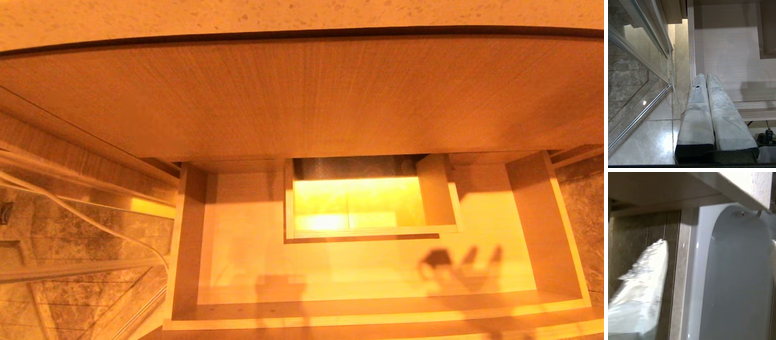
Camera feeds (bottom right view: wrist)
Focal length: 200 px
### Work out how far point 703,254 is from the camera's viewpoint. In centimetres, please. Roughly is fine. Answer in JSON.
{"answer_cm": 61}

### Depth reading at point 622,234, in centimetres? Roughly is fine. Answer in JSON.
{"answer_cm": 76}

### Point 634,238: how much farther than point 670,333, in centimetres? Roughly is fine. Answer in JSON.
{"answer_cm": 14}

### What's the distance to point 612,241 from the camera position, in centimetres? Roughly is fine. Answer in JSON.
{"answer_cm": 80}

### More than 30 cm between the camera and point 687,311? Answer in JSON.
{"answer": true}

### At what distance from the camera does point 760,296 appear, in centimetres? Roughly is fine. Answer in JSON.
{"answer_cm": 108}

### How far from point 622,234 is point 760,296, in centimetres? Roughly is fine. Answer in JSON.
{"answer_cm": 78}

